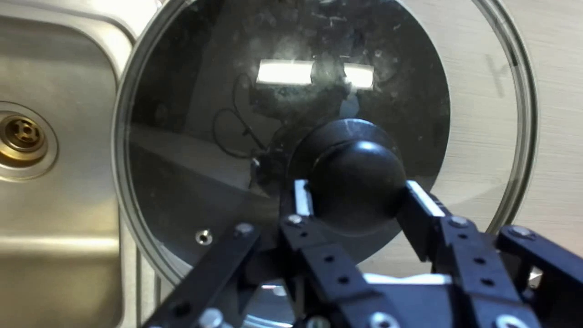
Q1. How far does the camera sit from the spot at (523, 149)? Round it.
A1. 21 centimetres.

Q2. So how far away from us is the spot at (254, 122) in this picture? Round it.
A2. 20 centimetres.

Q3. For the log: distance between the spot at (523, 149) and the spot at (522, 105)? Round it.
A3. 3 centimetres.

